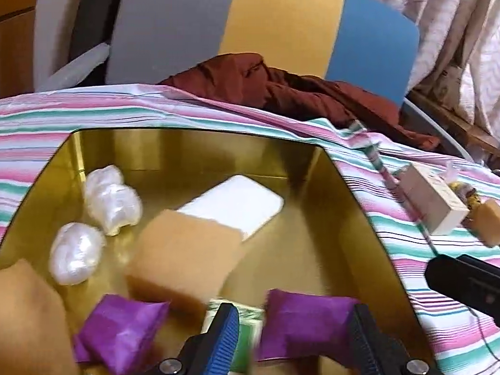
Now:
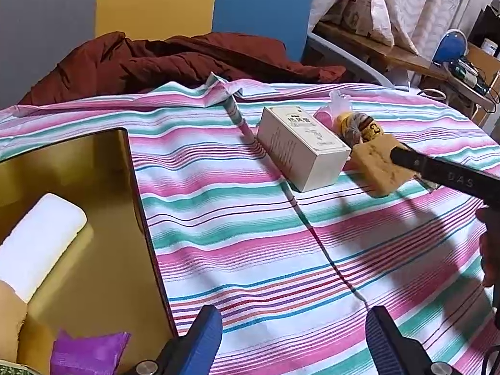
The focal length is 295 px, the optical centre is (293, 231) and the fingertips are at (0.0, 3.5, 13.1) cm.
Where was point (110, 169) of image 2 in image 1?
[290, 175]
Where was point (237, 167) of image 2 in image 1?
[387, 204]
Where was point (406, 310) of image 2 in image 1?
[496, 332]
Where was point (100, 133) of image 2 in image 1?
[293, 142]
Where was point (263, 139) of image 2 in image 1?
[403, 188]
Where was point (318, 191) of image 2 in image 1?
[442, 237]
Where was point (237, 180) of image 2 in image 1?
[389, 214]
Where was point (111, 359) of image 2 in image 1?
[344, 314]
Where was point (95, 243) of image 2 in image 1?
[285, 231]
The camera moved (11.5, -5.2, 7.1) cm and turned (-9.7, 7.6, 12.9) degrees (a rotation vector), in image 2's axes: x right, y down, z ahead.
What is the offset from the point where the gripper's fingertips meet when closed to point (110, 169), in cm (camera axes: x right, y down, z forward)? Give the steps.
Match in image 1: (290, 175)
Lens distortion: too large to triangulate
Depth ≈ 24.4 cm
Right of the camera ≈ -17.8 cm
Down from the camera ≈ -6.1 cm
Offset = (right, down, depth) - fingertips = (-17.8, -6.1, 24.4) - (0.0, 3.5, 13.1) = (-17.8, -9.6, 11.3) cm
Between the fingers? no
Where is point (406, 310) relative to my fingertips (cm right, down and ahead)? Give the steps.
Match in image 1: (496, 332)
Lens distortion: too large to triangulate
Depth ≈ 23.5 cm
Right of the camera ≈ 9.8 cm
Down from the camera ≈ 6.9 cm
Offset = (right, down, depth) - fingertips = (9.8, 6.9, 23.5) - (0.0, 3.5, 13.1) = (9.8, 3.4, 10.4) cm
Between the fingers? no
